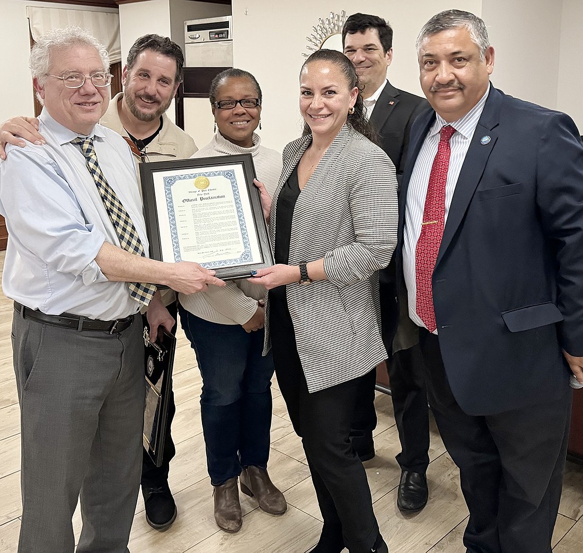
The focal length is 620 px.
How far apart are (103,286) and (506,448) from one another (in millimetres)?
1208

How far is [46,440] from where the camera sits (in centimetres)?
165

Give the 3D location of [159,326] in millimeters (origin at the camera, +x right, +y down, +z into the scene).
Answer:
(-448, 170, 2088)

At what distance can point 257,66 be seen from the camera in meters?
6.05

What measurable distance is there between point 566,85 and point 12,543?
15.9 ft

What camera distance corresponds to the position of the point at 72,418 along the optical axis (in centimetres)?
166

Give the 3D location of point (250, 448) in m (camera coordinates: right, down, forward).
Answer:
(-0.16, 0.68, 2.44)

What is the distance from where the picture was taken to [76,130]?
66.0 inches

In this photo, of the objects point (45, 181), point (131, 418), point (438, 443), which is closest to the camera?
point (45, 181)

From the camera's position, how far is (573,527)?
228 cm

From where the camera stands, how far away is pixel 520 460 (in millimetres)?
1729

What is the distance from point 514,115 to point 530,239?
0.33 metres

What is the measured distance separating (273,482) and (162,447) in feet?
2.44

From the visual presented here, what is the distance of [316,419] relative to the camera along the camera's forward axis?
182 cm

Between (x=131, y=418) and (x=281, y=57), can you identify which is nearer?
(x=131, y=418)

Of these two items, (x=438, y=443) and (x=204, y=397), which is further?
(x=438, y=443)

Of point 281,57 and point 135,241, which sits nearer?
point 135,241

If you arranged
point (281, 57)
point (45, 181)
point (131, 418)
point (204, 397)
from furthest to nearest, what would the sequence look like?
point (281, 57)
point (204, 397)
point (131, 418)
point (45, 181)

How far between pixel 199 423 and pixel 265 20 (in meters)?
4.17

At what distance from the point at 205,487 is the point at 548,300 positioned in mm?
1654

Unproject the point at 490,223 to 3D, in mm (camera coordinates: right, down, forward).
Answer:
(510, -137, 1581)

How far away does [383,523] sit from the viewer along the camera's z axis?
234 centimetres

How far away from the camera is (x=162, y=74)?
2148mm
